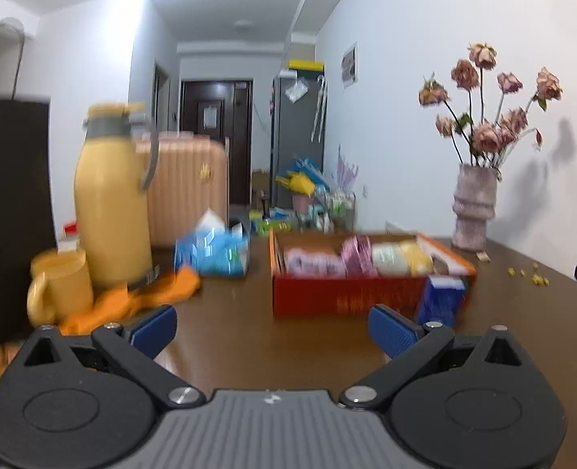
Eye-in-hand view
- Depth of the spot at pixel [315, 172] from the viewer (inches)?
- Roughly 108in.
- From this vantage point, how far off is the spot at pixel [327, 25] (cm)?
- Around 276cm.
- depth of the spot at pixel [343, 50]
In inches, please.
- 93in or so.
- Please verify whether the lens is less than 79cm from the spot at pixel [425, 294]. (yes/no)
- yes
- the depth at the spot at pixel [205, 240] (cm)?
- Maybe 54cm.
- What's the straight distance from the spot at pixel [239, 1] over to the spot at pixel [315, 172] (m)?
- About 2.18m apart.
